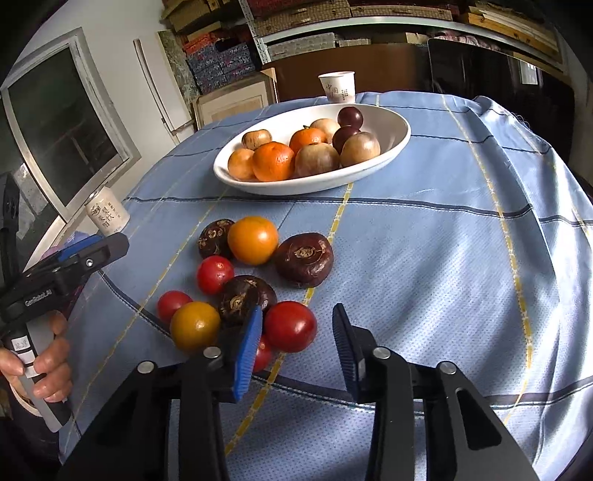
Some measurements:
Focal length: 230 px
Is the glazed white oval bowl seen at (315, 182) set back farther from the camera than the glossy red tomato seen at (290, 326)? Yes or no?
Yes
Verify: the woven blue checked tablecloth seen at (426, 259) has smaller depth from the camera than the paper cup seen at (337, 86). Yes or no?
Yes
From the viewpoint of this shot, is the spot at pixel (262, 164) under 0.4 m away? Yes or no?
Yes
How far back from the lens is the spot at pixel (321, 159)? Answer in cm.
It's 20.1 cm away.
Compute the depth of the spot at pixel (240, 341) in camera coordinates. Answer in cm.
Close to 8.5 cm.
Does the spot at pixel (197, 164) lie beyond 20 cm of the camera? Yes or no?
Yes
